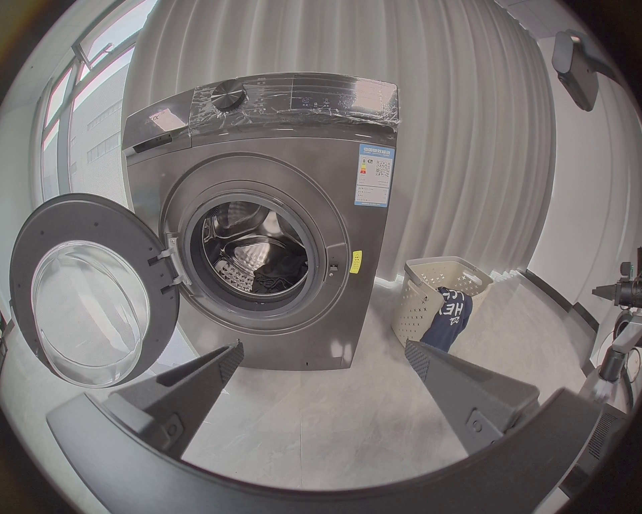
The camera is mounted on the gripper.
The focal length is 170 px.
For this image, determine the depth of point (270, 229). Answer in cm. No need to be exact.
About 63 centimetres from the camera.
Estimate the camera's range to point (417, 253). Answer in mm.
It's roughly 1036 millimetres from the lens.
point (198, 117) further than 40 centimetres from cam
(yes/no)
no
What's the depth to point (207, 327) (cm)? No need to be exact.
It's 45 centimetres away.
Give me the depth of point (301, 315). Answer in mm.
Maybe 440 millimetres.
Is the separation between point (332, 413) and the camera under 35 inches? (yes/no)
yes
